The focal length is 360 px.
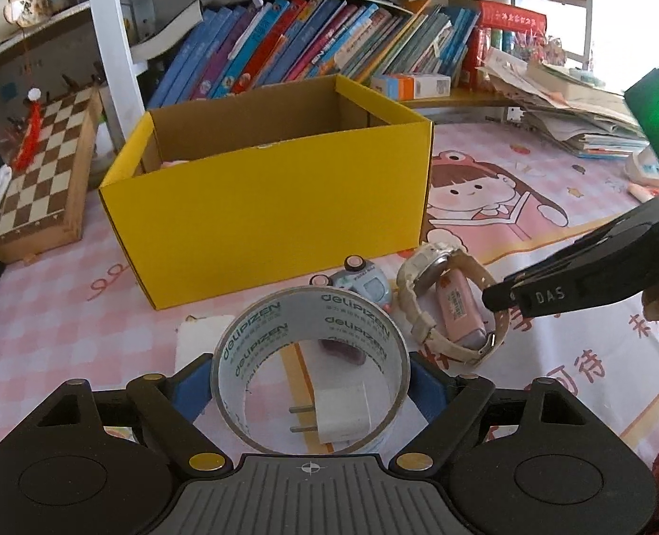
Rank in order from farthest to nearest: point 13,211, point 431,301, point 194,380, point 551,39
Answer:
point 551,39 → point 13,211 → point 431,301 → point 194,380

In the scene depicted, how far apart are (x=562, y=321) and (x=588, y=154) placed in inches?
16.93

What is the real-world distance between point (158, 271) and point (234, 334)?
0.458ft

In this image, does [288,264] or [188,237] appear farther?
[288,264]

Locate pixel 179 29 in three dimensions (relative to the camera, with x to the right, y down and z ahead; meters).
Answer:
(-0.218, -0.356, 0.404)

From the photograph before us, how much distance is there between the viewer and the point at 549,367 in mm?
210

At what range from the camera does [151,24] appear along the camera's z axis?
53.8cm

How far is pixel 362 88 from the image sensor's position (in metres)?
0.33

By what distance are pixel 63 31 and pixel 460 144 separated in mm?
828

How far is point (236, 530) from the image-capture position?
42mm

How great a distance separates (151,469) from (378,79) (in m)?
0.62

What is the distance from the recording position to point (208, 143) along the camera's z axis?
0.39 metres

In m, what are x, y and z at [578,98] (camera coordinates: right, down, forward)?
(0.418, -0.281, 0.433)

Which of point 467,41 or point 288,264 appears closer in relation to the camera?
point 288,264

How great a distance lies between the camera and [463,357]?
206mm

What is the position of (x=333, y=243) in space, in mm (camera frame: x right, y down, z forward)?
(3, -19, 280)

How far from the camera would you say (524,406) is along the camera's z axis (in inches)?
3.22

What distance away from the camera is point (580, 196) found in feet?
1.27

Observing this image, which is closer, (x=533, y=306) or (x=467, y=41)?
(x=533, y=306)

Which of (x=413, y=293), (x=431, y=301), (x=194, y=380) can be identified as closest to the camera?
(x=194, y=380)

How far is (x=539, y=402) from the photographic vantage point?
75mm

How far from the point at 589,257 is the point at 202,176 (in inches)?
8.64

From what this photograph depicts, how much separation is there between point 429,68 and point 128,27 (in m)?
0.58
